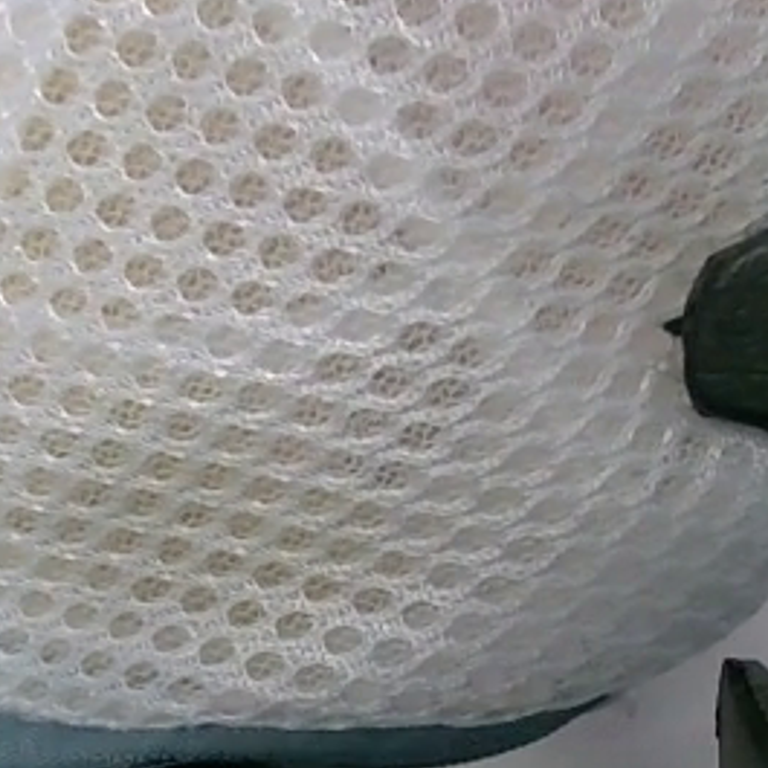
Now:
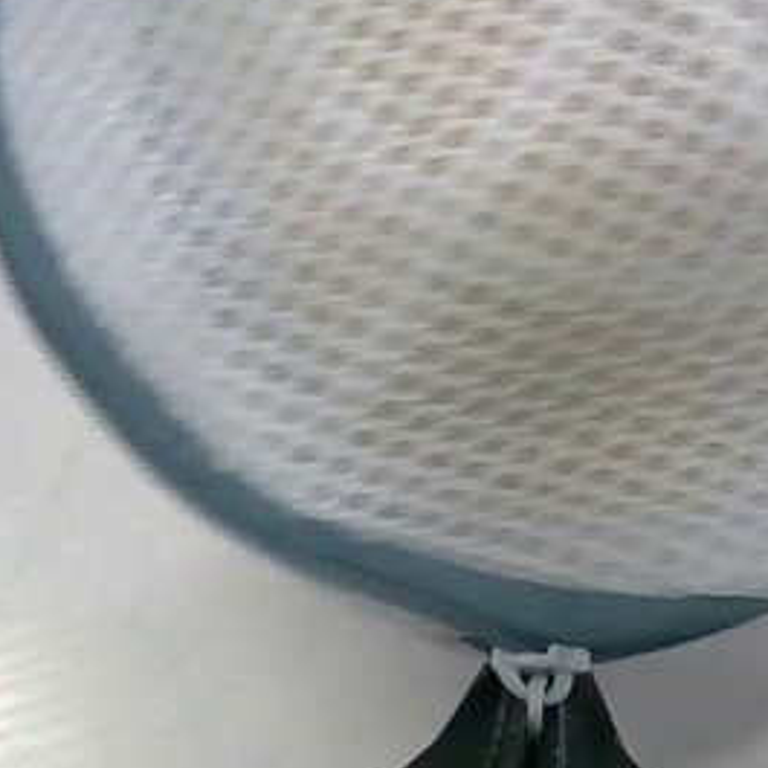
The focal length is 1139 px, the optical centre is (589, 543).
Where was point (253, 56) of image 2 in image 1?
out of view
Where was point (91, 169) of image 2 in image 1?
out of view
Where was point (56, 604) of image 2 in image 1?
out of view
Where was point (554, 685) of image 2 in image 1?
on the gripper
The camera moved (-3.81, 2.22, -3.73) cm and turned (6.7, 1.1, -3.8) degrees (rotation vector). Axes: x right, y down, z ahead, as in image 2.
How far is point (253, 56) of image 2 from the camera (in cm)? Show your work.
Match in image 1: out of view, so can't triangulate
Depth ≈ 12.8 cm
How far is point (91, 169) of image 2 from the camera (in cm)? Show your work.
Match in image 1: out of view, so can't triangulate
Depth ≈ 12.7 cm
